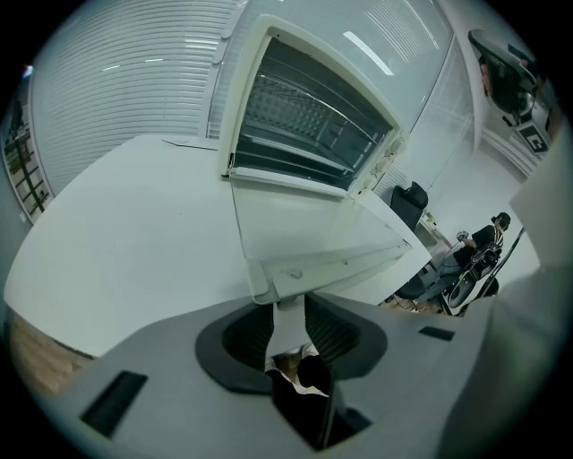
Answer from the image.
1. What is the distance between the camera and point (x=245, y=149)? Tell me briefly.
The camera depth at point (x=245, y=149) is 25.1 cm.
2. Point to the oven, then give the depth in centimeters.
(x=304, y=117), 37.6 cm
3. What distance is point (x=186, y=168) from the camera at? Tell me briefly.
The z-distance from the camera to point (x=186, y=168) is 24.2 cm.
